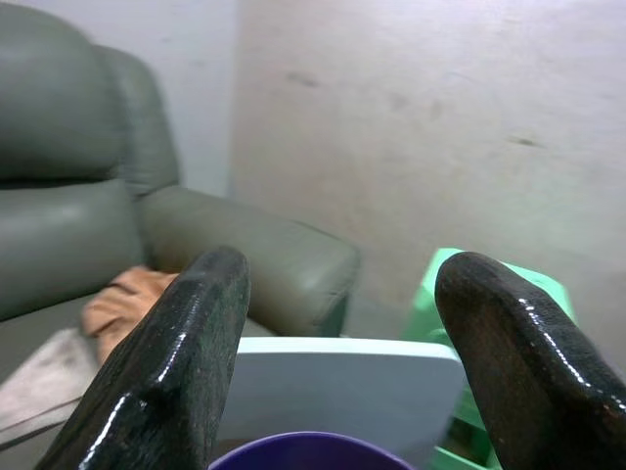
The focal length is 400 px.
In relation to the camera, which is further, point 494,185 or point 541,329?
point 494,185

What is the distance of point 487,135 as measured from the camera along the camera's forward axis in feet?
3.012

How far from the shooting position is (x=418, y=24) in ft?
3.160

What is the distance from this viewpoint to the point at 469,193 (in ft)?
3.176

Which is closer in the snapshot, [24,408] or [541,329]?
[541,329]

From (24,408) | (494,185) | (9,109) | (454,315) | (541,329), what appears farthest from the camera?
(494,185)

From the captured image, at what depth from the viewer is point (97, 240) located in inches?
33.72

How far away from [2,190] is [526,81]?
3.688 feet

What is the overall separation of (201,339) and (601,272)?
1006 mm

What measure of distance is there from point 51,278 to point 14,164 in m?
0.243

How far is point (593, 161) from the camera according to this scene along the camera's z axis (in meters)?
0.822

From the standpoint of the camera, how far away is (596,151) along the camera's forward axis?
818mm

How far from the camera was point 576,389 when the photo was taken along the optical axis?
5.6 centimetres

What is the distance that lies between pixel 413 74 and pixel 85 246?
2.834 feet

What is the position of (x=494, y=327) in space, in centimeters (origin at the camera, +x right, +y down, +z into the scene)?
(3.3, 1.7, 7.4)

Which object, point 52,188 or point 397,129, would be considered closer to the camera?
point 52,188

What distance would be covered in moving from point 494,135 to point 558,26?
24.1cm

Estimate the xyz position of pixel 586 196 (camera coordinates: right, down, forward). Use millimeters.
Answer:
(574, -82, 837)

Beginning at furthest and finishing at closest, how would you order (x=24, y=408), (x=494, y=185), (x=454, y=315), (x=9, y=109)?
(x=494, y=185), (x=9, y=109), (x=24, y=408), (x=454, y=315)

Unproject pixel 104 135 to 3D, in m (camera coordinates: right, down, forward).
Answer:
(-0.475, -0.222, 0.883)

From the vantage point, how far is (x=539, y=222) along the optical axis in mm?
892

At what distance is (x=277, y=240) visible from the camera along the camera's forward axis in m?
0.867

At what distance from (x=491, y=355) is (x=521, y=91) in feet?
3.135
